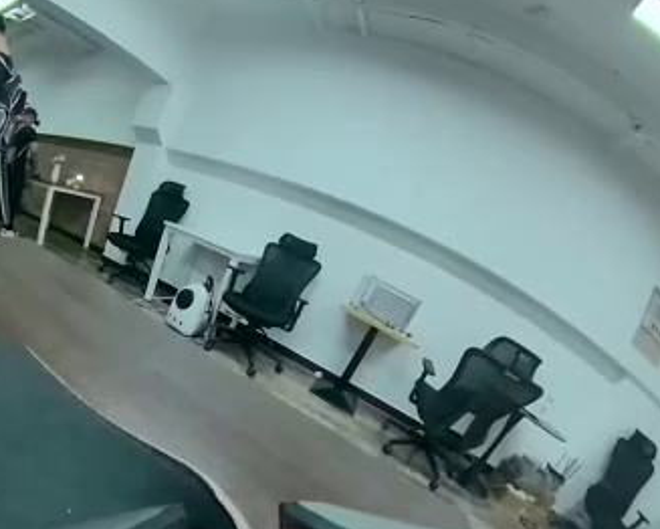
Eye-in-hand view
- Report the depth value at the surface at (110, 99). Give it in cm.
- Roughly 301.3 cm from the viewpoint.
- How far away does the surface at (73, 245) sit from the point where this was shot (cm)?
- That's 289.8 cm.
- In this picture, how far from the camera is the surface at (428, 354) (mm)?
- Estimated at 2514 mm.
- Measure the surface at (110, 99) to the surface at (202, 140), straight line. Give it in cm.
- About 157.2 cm.
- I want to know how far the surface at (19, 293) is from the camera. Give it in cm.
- 22.0 cm from the camera.
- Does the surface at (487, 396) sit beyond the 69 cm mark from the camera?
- yes
